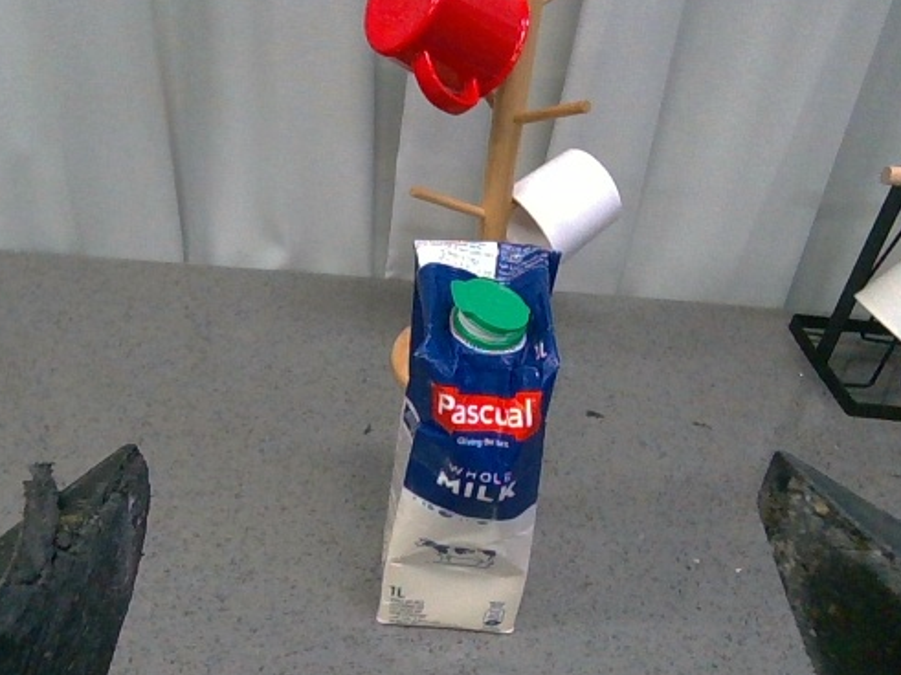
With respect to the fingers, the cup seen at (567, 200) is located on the right.
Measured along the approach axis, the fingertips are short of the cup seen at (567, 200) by 16.2 in.
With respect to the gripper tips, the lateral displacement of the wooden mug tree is 2.9 in to the right.
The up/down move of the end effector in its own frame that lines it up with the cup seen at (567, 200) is 4.1 in down.
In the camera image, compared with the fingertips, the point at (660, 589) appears lower.
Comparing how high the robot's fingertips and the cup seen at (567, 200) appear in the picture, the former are lower.
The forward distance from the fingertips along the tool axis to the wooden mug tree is 15.8 in.
